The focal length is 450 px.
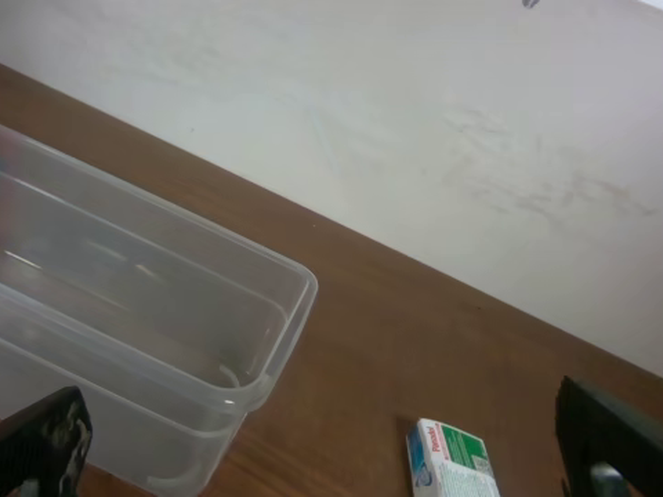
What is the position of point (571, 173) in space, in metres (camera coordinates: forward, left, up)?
(0.569, -0.295, 0.093)

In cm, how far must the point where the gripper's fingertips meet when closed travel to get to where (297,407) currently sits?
24.8

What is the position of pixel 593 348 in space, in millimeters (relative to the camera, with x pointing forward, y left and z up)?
(636, -359, -138)

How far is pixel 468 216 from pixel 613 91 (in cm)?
21.1

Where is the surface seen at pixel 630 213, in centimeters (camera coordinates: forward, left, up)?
(57.8, -37.2, 4.4)

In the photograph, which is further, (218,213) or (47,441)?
(218,213)

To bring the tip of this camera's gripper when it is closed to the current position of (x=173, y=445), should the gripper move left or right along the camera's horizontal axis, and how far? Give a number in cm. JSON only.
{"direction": "left", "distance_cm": 7.0}

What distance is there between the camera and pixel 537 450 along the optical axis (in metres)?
0.398

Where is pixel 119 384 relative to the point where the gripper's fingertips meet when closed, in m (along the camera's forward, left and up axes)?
(0.100, 0.089, -0.027)

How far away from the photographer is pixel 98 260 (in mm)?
322

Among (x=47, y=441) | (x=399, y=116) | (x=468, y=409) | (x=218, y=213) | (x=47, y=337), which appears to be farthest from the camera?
(x=399, y=116)

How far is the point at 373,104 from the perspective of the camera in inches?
22.70

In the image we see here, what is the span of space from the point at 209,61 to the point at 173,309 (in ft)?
1.342

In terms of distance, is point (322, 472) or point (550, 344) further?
point (550, 344)

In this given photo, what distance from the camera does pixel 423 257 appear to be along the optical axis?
64.5 cm

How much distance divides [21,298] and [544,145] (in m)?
0.564

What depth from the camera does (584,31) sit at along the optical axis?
0.508m

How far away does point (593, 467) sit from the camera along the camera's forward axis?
3.14 inches

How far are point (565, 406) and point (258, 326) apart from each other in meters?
0.247

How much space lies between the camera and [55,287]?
0.327 meters

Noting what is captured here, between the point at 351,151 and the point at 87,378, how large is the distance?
0.470m

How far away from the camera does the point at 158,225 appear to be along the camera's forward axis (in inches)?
11.75

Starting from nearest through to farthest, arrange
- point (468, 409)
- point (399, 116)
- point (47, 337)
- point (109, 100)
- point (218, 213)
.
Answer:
point (47, 337) → point (468, 409) → point (218, 213) → point (399, 116) → point (109, 100)

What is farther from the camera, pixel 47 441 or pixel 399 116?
pixel 399 116

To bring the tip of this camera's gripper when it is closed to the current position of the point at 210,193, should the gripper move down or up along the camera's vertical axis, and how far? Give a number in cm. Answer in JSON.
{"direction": "up", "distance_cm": 10.4}

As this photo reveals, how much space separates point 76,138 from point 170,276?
1.159 feet

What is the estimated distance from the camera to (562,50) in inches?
20.43
